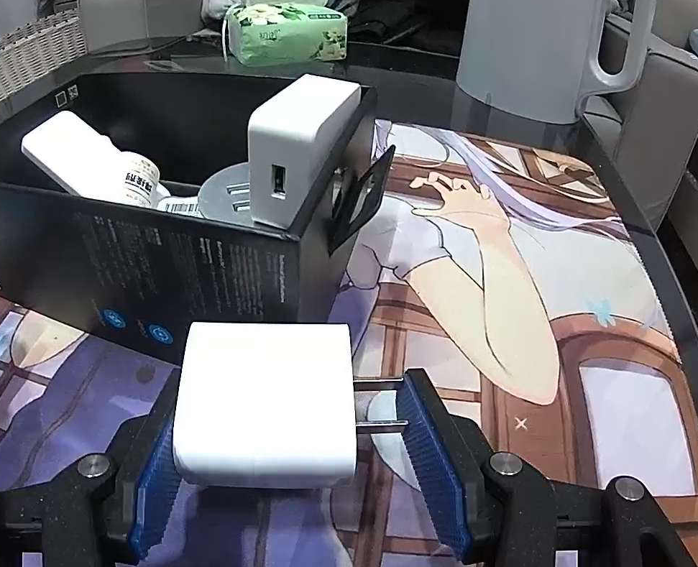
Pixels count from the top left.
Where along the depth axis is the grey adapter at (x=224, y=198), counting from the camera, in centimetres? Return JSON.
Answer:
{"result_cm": 17.3}
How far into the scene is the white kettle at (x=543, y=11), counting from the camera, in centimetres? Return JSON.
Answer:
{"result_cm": 31.9}
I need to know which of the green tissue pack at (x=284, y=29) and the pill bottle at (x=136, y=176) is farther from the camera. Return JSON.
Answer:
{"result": "green tissue pack"}
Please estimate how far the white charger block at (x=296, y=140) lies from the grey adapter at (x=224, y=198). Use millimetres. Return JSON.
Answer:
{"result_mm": 55}
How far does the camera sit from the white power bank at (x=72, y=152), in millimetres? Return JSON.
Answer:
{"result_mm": 186}
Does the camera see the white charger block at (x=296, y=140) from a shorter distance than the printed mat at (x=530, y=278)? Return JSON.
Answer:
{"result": true}
